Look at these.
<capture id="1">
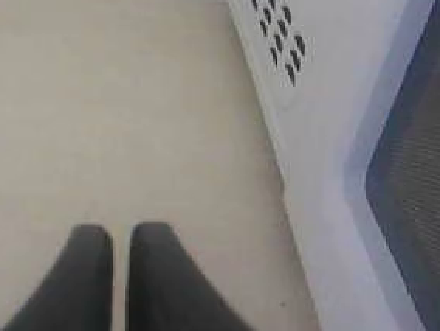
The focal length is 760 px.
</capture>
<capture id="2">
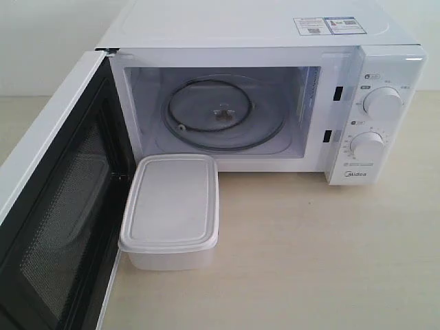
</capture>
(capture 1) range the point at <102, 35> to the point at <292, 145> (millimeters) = 226
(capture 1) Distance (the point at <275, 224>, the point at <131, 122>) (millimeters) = 122
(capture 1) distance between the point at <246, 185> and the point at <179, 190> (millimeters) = 45
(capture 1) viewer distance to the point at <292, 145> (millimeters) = 446
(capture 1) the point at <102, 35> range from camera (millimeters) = 602
